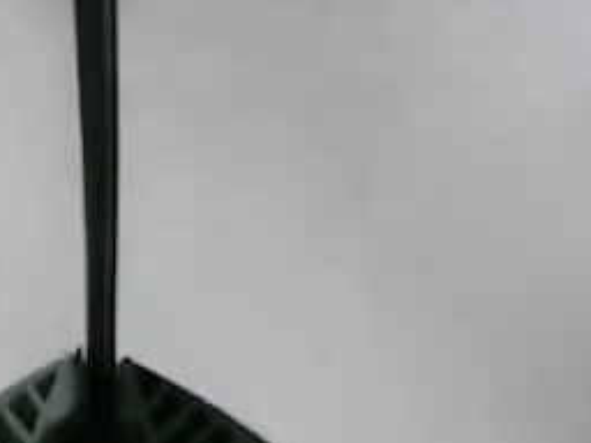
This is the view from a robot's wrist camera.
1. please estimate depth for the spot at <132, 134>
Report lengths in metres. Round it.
0.16 metres
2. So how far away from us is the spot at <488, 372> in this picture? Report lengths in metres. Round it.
0.19 metres
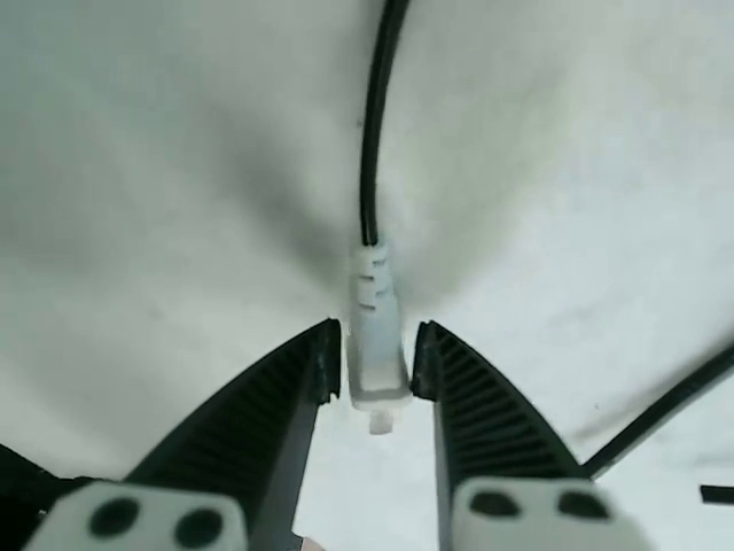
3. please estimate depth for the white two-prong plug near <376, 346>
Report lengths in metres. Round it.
0.12 metres
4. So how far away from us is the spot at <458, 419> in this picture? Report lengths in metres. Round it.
0.10 metres
